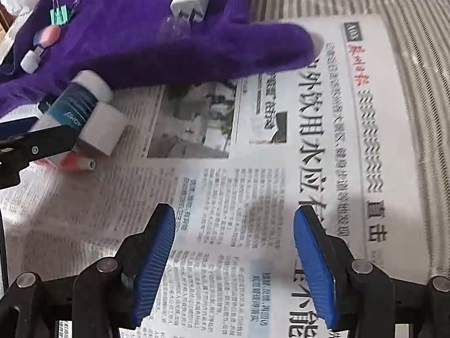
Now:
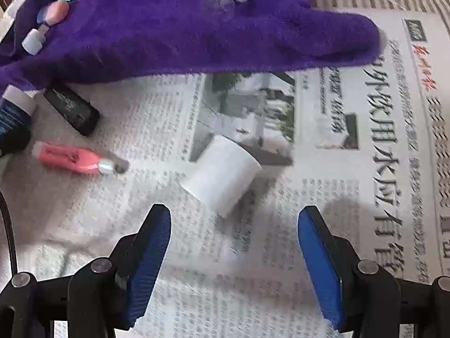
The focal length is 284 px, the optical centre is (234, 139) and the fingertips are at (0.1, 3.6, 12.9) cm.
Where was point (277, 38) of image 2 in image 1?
[218, 52]
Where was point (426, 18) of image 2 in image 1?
[365, 19]
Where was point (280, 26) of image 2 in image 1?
[218, 41]
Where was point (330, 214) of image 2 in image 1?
[256, 197]
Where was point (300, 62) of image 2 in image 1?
[243, 70]
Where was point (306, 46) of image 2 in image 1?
[243, 57]
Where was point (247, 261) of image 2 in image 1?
[185, 238]
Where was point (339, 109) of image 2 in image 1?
[272, 108]
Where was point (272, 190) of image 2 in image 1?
[209, 179]
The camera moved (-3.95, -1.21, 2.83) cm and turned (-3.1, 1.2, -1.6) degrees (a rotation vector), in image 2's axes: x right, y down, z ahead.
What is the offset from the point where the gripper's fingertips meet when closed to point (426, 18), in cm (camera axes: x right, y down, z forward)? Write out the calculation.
Same point in image 1: (365, 19)
Lens distortion: too large to triangulate
Depth ≈ 16.1 cm
Right of the camera ≈ 14.2 cm
Down from the camera ≈ -8.9 cm
Offset = (right, down, depth) - fingertips = (14.2, -8.9, 16.1) - (0.1, 3.6, 12.9) = (14.1, -12.5, 3.2) cm
Would the fingertips close on that exact spot? no
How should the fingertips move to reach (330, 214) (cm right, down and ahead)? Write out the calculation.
Same point in image 1: (256, 197)
Lens distortion: small
Corrected for the turn = (256, 197) rotated by (3.1, -1.2, 1.6) degrees = (248, 182)
Disparity in x = 248 - 330 = -82 px
Pixels from centre = 248 - 234 = 14 px
Depth = (focal length × move right - pixels from centre × move ahead) / disparity = (284 × (-3.95) - 14 × 2.83) / (-82) = (-1121.8 - 39.62) / (-82) = -1161.42 / (-82) = 14.2 cm
Right of the camera ≈ 5.0 cm
Down from the camera ≈ 4.0 cm
Offset = (right, down, depth) - fingertips = (5.0, 4.0, 14.2) - (0.1, 3.6, 12.9) = (4.9, 0.4, 1.3) cm
Would the fingertips close on that exact spot? maybe
